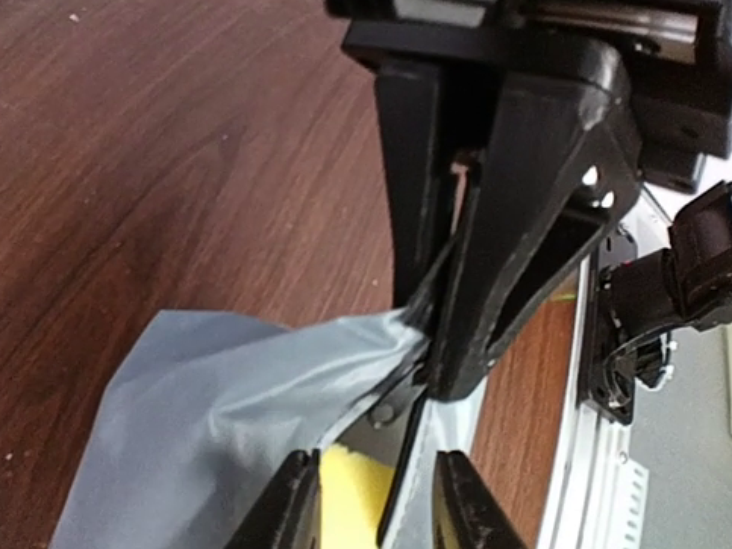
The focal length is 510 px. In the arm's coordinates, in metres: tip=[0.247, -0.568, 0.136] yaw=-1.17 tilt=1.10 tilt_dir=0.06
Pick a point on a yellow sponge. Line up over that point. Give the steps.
Yellow sponge: at (353, 481)
Spot straight below the gripper: (207, 477)
Offset right in the image ≈ 0.009 m
Offset up in the image ≈ 0.000 m
Image right, in the arm's axes = (cos(yaw), sin(yaw)) = (cos(-1.17), sin(-1.17)) = (0.390, -0.921)
Image up, in the arm's axes = (-sin(yaw), cos(yaw)) = (0.921, 0.390)
Move = offset right × image right + offset up × image up = 0.009 × (0.390, -0.921) + 0.000 × (0.921, 0.390) = (0.004, -0.008) m
New position = tip + move = (0.247, -0.568) + (0.004, -0.008) = (0.251, -0.576) m
Length of the move = √(0.004² + (-0.008)²) = 0.009 m
Lined up to begin with (within 0.02 m)? 0.009 < 0.02, so yes
